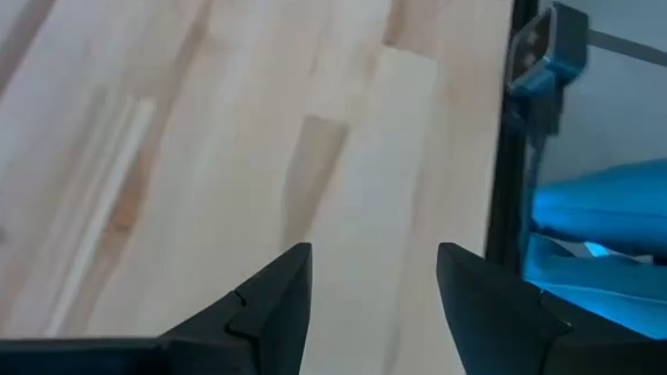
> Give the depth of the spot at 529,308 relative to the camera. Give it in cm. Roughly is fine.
Somewhere near 7 cm.
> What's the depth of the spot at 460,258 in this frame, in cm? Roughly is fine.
Estimated at 9 cm.
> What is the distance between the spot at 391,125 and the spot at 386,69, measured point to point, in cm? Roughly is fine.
~4 cm
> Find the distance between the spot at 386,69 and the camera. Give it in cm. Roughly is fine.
Somewhere near 27 cm.
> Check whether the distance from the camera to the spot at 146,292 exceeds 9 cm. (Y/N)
Y
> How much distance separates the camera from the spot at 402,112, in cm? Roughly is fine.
Approximately 26 cm.
